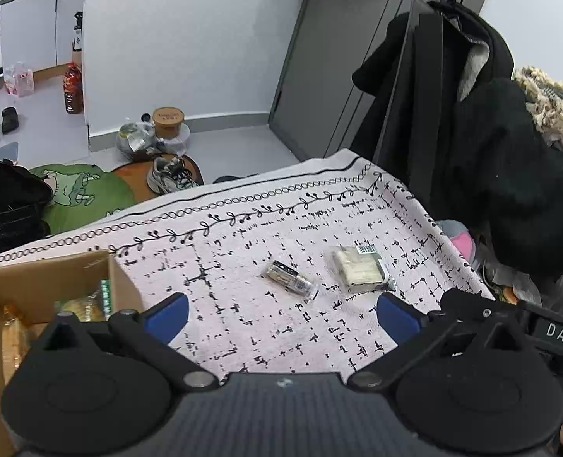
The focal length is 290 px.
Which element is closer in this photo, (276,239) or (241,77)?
(276,239)

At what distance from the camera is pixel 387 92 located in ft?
1.710

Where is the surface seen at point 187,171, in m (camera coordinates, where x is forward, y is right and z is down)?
(0.931, -0.319, -0.192)

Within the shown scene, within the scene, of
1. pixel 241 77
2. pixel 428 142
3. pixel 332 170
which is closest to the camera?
pixel 428 142

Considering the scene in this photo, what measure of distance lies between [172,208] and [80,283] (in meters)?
0.175

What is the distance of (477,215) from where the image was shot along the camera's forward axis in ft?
1.246

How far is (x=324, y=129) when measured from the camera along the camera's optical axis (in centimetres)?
116.3

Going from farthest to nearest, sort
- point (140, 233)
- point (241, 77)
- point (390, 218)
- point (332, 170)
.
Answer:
point (241, 77)
point (332, 170)
point (390, 218)
point (140, 233)

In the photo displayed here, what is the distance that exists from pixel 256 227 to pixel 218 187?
3.86 inches

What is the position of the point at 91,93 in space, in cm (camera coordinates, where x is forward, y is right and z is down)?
(88.4, -76.9, -54.5)

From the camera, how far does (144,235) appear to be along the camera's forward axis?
304 millimetres

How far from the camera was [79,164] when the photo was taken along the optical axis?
966mm

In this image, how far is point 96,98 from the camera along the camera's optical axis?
0.913 meters

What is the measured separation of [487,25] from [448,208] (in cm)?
39.1

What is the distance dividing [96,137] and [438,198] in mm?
1248

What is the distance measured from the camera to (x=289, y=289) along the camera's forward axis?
312mm

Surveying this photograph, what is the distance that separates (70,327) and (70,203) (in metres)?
1.027

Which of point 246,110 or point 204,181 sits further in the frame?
point 246,110

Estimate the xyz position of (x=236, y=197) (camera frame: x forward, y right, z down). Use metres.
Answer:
(0.382, -0.060, -0.041)

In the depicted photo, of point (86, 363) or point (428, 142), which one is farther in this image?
point (428, 142)

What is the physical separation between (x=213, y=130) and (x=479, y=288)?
1.310 m

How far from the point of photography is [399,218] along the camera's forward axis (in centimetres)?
41.4

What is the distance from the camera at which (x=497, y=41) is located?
1.107ft
